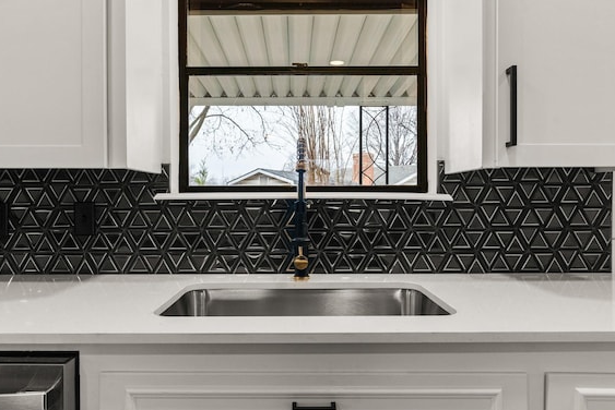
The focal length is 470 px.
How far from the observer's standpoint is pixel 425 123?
1.70 metres

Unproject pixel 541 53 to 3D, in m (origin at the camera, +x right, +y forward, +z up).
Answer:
(0.59, 1.21, 0.38)

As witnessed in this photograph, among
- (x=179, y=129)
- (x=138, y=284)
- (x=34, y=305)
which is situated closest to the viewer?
(x=34, y=305)

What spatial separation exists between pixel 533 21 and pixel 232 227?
1.06m

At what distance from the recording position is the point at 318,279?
151cm

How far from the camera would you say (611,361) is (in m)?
0.97

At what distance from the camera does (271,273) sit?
161 centimetres

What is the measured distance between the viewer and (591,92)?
122 centimetres

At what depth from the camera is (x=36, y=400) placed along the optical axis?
2.95ft

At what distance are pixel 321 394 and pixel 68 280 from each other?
3.08ft

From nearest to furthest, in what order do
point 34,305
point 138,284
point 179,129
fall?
point 34,305 → point 138,284 → point 179,129

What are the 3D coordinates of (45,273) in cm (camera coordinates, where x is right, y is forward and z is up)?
(-88, 158, -23)

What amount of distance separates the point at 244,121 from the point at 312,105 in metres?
0.26

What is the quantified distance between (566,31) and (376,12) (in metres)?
0.71

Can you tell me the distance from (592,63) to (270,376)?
1.09 m

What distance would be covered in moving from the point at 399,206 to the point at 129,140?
0.88 metres

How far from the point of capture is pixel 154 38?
1.51 meters

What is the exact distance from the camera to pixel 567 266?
63.3 inches

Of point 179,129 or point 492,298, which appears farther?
point 179,129

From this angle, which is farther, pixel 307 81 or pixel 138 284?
pixel 307 81

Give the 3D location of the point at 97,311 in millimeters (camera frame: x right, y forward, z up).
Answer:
(-485, 1088, -246)

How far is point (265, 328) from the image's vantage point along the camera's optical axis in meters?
0.96
